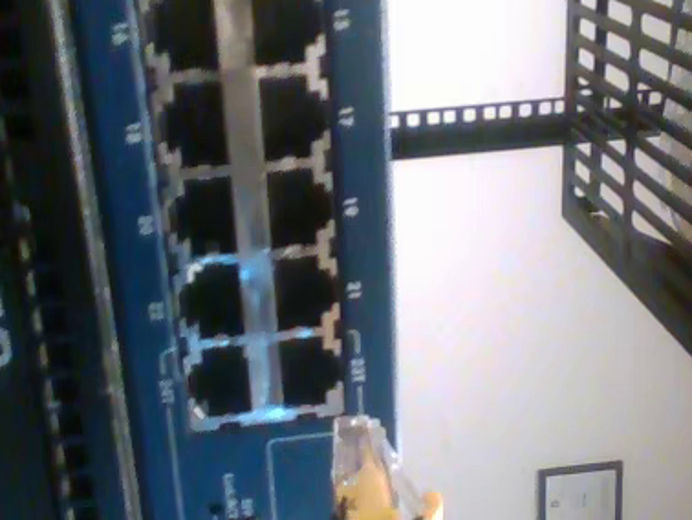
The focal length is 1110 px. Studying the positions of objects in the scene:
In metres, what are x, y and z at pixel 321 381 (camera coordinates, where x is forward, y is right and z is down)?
(0.183, -0.004, 0.020)

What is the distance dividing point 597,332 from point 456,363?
0.58 meters

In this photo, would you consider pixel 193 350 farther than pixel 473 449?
No

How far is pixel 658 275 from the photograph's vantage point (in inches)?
19.31

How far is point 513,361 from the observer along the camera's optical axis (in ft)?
14.82

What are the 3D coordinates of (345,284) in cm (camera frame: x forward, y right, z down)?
(17.8, 0.0, 0.4)

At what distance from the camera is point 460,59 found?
298.6 centimetres

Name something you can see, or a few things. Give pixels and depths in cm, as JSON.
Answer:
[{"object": "blue switch", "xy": [108, 152], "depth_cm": 16.5}]

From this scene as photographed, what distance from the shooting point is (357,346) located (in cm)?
18.2

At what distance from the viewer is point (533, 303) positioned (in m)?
4.37

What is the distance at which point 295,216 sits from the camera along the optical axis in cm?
17.3

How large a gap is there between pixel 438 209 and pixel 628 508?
1854 mm

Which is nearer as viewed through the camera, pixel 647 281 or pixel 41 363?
pixel 41 363

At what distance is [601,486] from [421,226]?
1.69 meters

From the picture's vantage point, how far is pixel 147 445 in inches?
7.15

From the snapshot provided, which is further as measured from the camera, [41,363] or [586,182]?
[586,182]

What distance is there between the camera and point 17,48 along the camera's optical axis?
150mm

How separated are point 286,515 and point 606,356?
448.9cm
